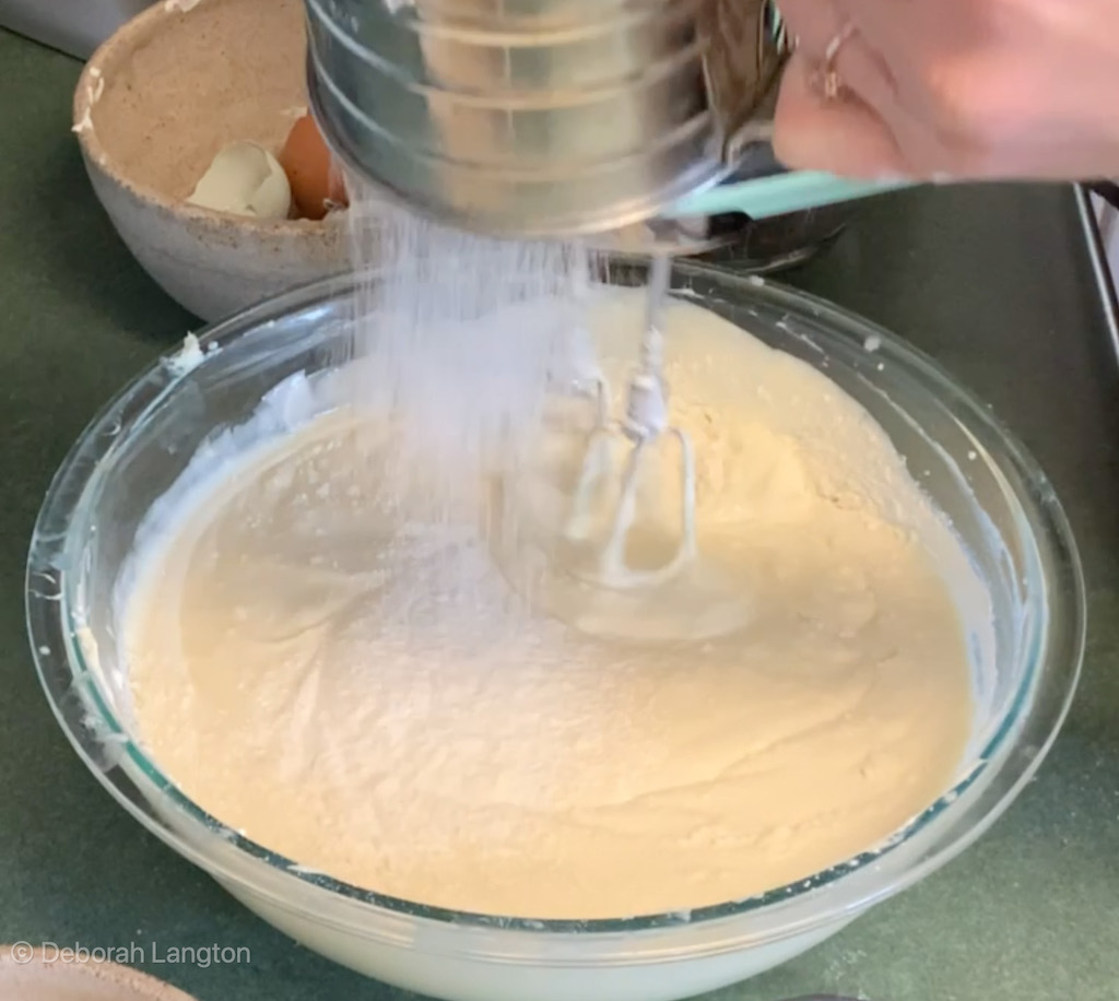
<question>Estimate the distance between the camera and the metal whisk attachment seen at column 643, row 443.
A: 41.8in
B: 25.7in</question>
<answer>B</answer>
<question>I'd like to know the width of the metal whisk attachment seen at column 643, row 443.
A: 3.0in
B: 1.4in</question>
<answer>B</answer>
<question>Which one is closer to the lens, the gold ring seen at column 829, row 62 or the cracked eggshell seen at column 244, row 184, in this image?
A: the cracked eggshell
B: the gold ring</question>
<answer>B</answer>
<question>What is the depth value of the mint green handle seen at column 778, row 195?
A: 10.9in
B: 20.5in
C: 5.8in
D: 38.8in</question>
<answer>B</answer>
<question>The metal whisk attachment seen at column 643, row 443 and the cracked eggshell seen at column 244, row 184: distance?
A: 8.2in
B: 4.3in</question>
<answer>A</answer>
